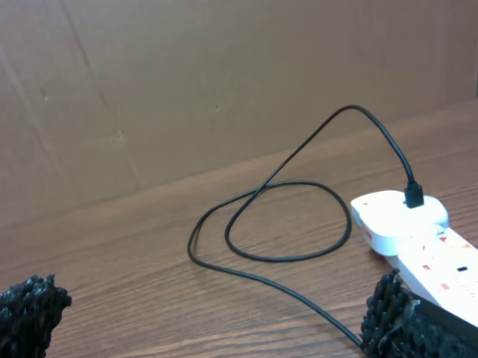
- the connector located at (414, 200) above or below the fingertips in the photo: above
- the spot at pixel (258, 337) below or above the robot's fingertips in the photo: below
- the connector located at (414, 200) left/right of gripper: right
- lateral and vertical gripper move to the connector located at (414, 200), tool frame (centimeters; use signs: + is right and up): [18.1, -7.0]
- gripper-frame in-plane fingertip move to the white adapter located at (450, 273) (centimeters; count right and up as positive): [18.6, -10.5]
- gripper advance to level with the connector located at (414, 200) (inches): 7.4
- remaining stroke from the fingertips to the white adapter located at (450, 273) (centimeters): 13.0
